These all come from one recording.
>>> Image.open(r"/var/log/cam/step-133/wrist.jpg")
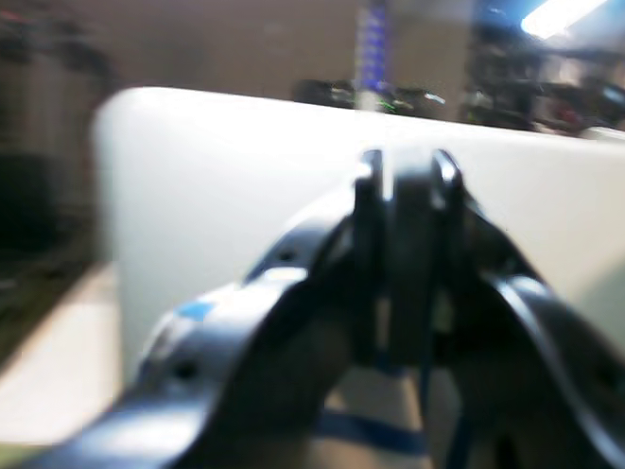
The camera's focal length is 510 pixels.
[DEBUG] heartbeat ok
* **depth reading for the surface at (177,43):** 2.67 m.
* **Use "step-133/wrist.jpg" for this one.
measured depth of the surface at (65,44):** 1.48 m.
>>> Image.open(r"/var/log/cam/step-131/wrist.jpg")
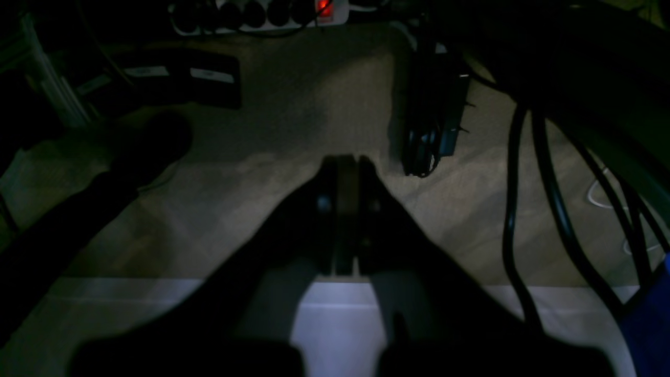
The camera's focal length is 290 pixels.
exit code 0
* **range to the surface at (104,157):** 0.80 m.
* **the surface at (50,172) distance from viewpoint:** 0.85 m.
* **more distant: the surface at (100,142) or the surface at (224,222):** The surface at (224,222).
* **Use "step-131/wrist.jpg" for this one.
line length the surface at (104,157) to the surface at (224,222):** 0.38 m.
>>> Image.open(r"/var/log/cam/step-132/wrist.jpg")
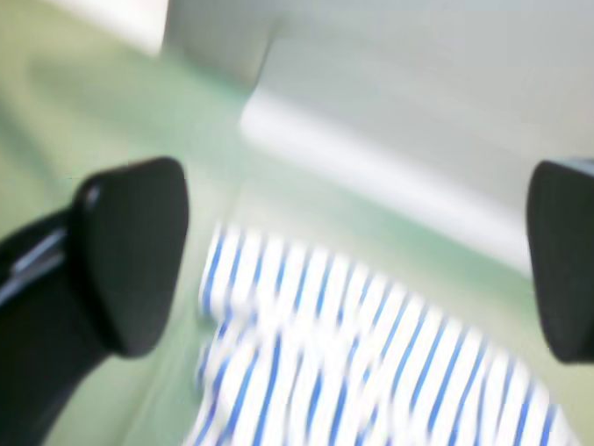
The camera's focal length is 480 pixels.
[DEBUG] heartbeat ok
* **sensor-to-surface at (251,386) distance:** 0.32 m.
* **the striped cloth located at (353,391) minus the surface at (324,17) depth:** -0.09 m.
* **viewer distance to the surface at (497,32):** 0.38 m.
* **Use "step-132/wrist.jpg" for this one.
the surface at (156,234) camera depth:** 0.09 m.
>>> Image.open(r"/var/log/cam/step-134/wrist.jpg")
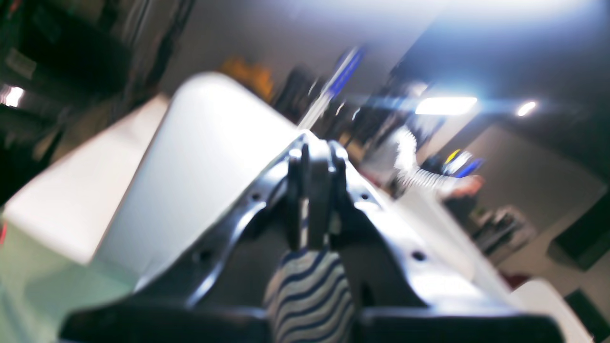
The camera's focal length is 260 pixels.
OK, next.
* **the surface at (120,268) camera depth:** 0.56 m.
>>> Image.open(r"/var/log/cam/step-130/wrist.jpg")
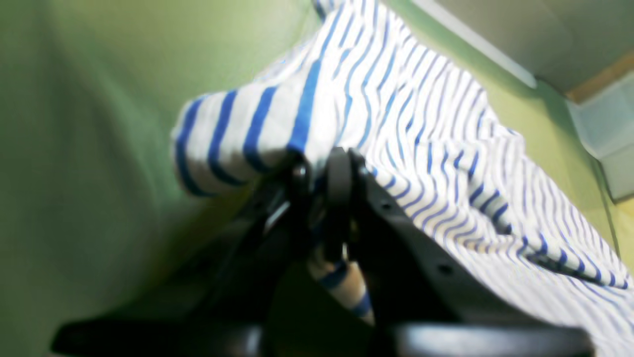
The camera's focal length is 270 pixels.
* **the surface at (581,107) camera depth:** 0.63 m.
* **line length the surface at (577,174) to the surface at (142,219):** 0.68 m.
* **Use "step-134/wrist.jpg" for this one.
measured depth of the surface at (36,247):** 0.49 m.
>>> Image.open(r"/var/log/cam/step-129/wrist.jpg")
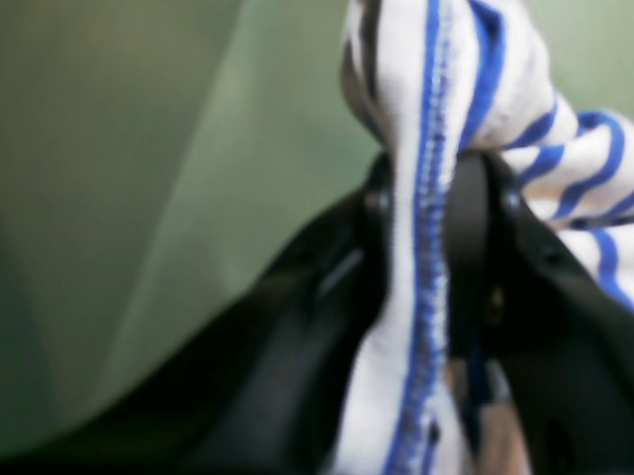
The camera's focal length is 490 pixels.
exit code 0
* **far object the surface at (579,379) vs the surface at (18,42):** The surface at (18,42).
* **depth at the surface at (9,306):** 0.21 m.
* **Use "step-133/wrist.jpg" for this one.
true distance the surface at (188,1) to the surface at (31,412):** 2.32 m.
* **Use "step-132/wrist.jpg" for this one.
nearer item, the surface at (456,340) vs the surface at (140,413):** The surface at (140,413).
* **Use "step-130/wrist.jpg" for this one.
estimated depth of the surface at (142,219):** 0.17 m.
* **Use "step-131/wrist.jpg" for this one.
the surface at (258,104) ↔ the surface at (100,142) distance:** 0.47 m.
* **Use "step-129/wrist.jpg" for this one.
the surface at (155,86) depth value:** 0.22 m.
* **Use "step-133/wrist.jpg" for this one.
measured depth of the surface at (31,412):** 0.79 m.
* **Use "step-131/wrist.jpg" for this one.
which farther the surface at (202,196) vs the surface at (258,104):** The surface at (202,196).
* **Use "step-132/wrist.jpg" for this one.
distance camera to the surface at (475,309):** 0.42 m.
